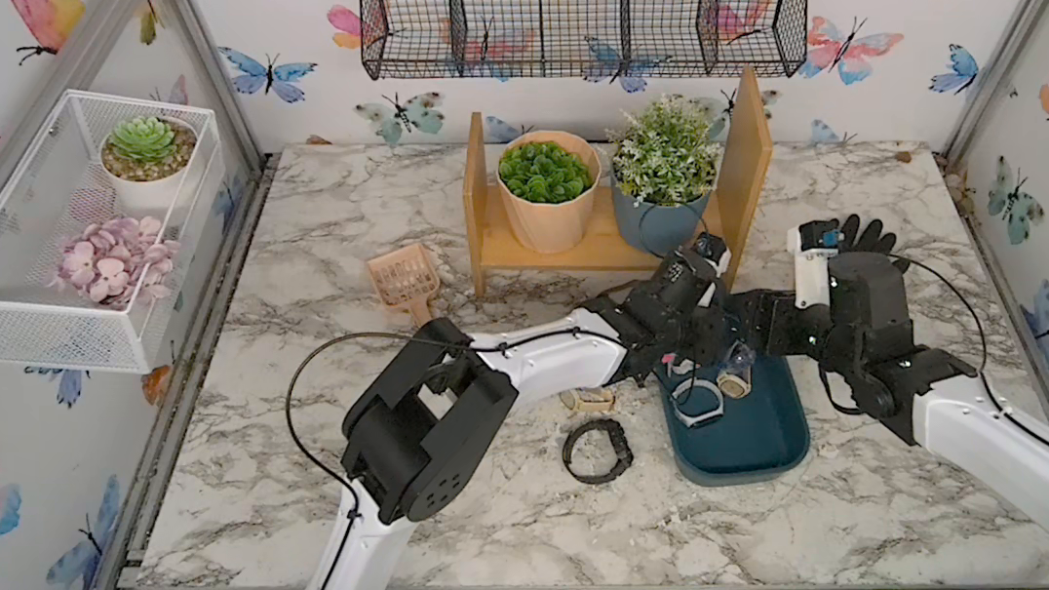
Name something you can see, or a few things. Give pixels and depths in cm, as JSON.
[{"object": "pink pot green plant", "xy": [547, 179], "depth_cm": 93.2}, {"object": "white pot succulent", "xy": [143, 160], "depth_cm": 72.6}, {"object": "black watch", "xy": [624, 460], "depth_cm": 87.1}, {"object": "pink artificial flowers", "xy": [119, 260], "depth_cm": 63.5}]
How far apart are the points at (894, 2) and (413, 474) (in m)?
0.92
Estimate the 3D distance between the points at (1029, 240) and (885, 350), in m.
0.57
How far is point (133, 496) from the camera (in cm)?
92.8
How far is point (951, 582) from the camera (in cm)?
82.0
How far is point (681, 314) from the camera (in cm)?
77.4
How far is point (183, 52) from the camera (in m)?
1.06
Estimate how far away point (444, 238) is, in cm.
112.6
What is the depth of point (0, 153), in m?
0.69
